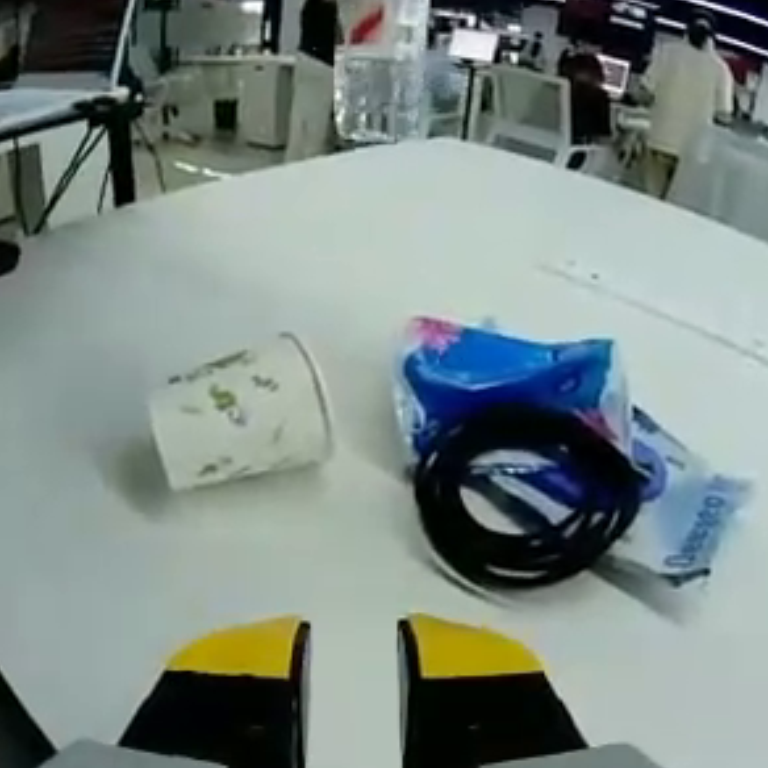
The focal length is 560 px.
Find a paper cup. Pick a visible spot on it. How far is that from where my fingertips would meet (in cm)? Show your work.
Where the fingertips would meet: at (387, 599), depth ~ 12.8 cm
Paper cup: at (245, 414), depth ~ 25.2 cm
Ahead = object depth - fingertip depth = 25.2 - 12.8 = 12.4 cm
Right of the fingertips ~ -5.5 cm
Down from the fingertips ~ -3.6 cm
Total distance = sqrt(ahead**2 + right**2 + down**2) = sqrt(12.4**2 + (-5.5)**2 + (-3.6)**2) = 14.0 cm
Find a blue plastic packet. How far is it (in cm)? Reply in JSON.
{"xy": [456, 366], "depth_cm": 31.4}
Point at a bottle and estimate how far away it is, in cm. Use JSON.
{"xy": [385, 17], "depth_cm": 30.9}
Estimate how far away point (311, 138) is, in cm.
361.0
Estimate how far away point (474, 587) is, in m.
0.234
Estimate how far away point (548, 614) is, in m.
0.222
